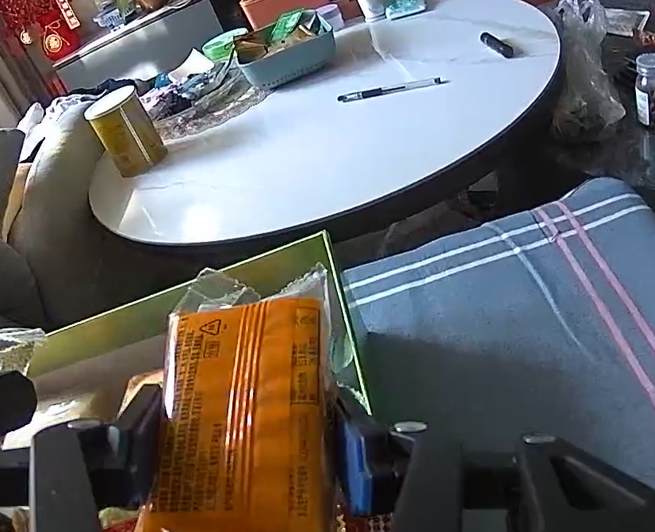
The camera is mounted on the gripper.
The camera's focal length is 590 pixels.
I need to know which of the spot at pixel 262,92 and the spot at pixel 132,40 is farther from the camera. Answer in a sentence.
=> The spot at pixel 132,40 sits farther back.
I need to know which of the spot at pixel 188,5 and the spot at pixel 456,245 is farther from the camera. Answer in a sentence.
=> The spot at pixel 188,5 sits farther back.
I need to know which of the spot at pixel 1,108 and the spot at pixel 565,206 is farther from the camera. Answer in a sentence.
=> The spot at pixel 1,108 sits farther back.
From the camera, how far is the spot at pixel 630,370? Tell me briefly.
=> Depth: 0.229 m.
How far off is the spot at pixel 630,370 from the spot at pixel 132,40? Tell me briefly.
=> Straight line: 2.178 m.
